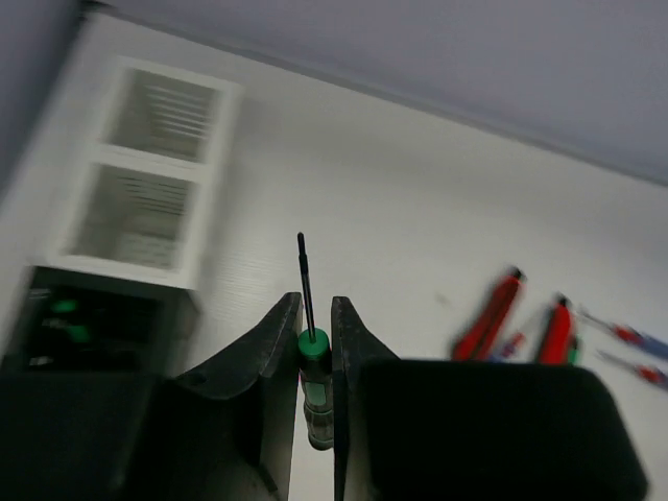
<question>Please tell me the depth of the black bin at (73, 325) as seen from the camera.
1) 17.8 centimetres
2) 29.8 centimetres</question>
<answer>2</answer>
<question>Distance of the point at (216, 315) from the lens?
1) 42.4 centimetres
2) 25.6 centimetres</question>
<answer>1</answer>
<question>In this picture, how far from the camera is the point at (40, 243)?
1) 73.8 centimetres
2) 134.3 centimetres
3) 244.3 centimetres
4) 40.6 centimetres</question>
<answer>4</answer>
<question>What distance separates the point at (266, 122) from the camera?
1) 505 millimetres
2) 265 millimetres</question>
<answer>1</answer>
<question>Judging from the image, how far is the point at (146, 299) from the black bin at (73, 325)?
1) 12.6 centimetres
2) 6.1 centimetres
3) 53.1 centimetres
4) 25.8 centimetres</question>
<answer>2</answer>
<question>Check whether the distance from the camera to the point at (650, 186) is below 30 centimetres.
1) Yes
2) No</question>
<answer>2</answer>
